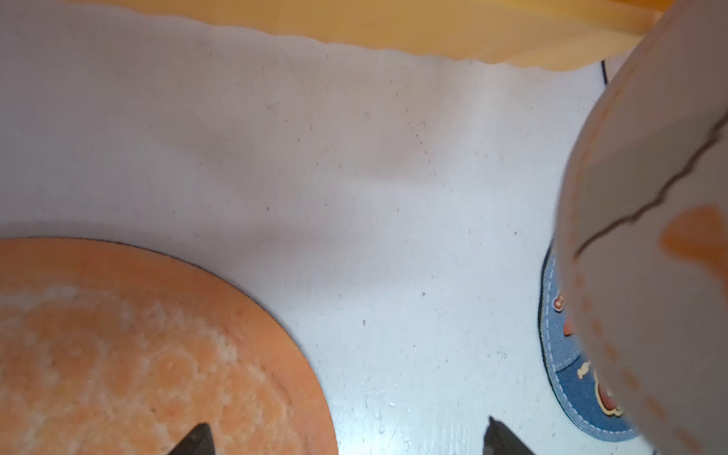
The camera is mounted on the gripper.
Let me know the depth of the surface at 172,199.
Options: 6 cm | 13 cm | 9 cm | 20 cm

13 cm

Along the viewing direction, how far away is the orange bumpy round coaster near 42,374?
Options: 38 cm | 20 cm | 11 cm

11 cm

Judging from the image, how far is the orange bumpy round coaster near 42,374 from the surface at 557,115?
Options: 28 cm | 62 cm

28 cm

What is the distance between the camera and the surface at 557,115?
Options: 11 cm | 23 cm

23 cm

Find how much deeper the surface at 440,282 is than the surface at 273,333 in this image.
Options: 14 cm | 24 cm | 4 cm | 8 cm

4 cm

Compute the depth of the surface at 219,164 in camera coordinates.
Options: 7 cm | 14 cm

14 cm

